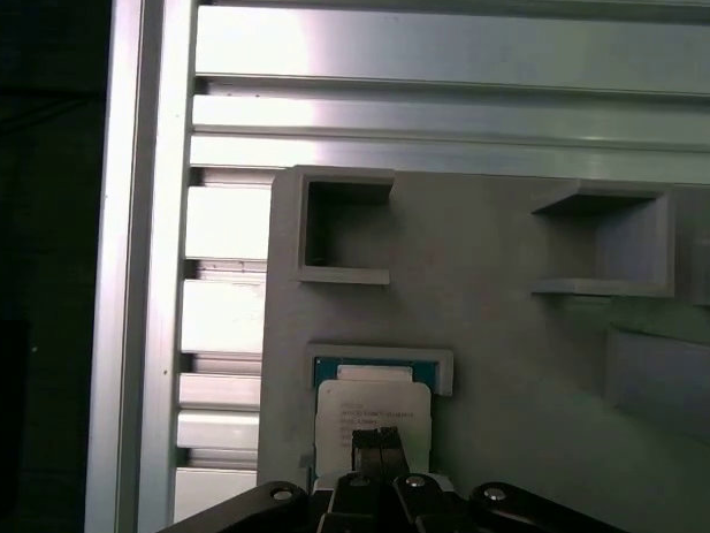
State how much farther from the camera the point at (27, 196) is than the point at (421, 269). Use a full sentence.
The depth gap between the point at (421, 269) and the farther point at (27, 196) is 85.5 centimetres.
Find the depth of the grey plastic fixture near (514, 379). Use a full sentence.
The z-distance from the camera to the grey plastic fixture near (514, 379) is 18.7 centimetres.
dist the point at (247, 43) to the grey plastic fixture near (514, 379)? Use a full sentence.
distance from the point at (247, 43) to the grey plastic fixture near (514, 379) is roughly 18.2 centimetres
